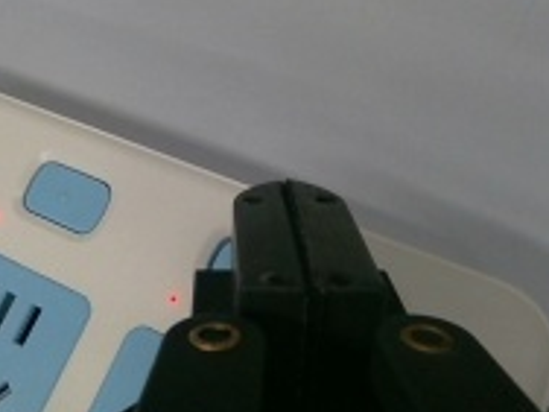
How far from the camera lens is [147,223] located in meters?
0.118

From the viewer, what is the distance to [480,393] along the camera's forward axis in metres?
0.064

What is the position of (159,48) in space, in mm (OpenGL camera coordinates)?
(-31, 42, -164)

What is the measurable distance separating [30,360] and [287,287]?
6.1cm

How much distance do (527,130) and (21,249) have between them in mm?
111

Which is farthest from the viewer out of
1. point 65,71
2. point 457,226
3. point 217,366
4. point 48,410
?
point 65,71

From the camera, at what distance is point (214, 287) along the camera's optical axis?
0.284ft

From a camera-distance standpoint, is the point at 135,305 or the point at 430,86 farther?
the point at 430,86

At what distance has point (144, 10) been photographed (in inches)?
6.63

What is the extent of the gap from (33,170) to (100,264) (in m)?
0.026

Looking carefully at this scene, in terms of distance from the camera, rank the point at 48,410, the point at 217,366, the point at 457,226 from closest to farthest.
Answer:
the point at 217,366
the point at 48,410
the point at 457,226

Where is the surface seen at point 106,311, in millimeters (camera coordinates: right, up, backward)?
(-30, -19, -113)

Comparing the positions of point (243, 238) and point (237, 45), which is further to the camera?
point (237, 45)

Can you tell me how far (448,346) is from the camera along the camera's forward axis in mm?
71

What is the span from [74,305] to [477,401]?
0.076m

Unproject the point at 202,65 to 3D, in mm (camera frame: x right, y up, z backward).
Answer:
(-19, 36, -161)

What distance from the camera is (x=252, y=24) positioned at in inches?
6.39

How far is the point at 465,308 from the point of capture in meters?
0.103

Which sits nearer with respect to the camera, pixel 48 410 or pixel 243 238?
pixel 243 238

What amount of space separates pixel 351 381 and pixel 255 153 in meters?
0.082

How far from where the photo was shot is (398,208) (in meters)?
0.144

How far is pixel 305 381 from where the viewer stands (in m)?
0.077

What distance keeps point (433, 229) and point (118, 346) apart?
0.236ft
